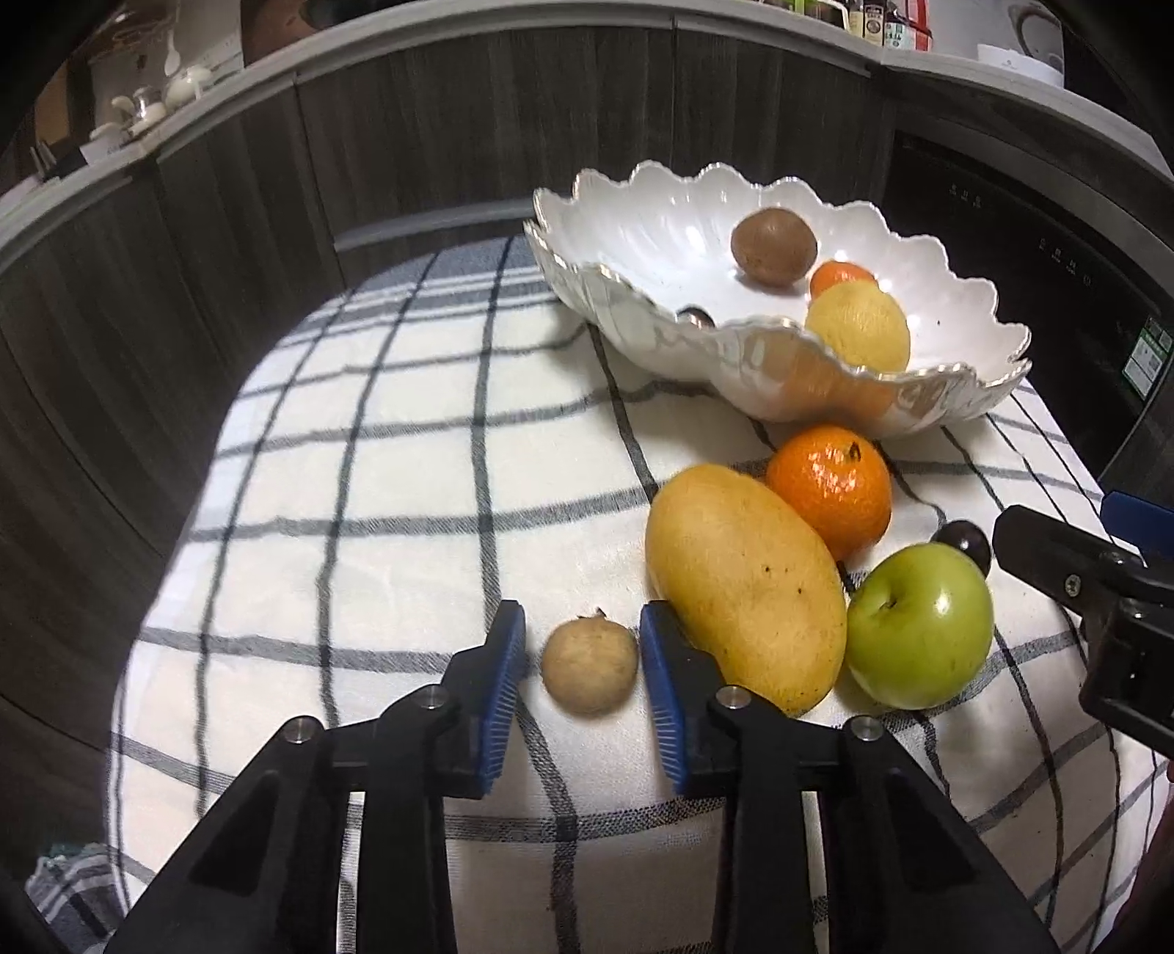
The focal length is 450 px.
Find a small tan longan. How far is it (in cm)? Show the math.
Position in the image: (589, 665)
Endpoints: (544, 686), (637, 647)
Apparent span = √((637 - 544)² + (686 - 647)²) = 101 px
Real span ≈ 2.5 cm
Depth = focal length · real span / apparent span = 450 · 2.5 / 101 = 11.1 cm
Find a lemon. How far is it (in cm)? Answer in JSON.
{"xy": [859, 327], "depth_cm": 15.5}
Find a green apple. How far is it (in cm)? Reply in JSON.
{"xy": [921, 624], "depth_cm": 8.5}
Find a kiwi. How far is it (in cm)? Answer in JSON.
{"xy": [775, 246], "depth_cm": 23.1}
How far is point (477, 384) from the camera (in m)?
0.210
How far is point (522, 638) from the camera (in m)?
0.115
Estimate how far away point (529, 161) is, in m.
0.566
